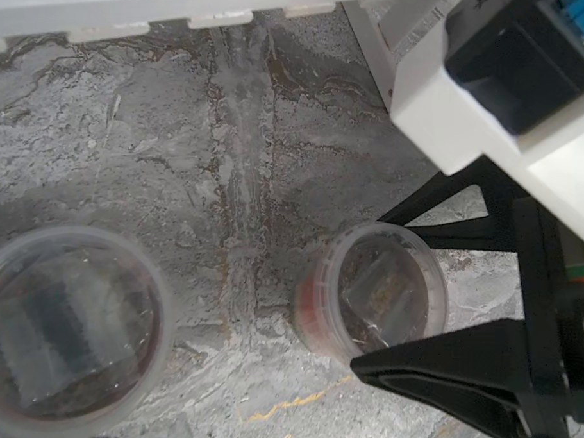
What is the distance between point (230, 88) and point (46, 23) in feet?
0.573

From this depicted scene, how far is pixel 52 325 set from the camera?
0.505ft

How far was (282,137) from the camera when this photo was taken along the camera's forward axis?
0.273 meters

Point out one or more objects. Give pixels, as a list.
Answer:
- clear lid [372,286]

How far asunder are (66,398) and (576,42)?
0.595 feet

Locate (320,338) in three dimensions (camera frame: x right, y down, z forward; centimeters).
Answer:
(1.6, 6.0, 23.1)

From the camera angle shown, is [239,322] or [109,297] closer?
[109,297]

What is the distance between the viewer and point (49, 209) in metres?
0.216

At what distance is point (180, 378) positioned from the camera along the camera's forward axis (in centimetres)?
21.8

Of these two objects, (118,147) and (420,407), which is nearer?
(118,147)

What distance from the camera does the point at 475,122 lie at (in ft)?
0.373

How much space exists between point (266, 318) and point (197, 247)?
0.172 ft

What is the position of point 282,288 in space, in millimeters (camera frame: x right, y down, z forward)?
(-5, 37, 249)

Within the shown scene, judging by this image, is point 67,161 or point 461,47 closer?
point 461,47

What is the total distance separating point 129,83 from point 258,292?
0.130 m

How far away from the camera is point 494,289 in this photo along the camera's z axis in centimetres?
30.8

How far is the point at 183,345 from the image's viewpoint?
0.223m

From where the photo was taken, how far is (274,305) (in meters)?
0.245
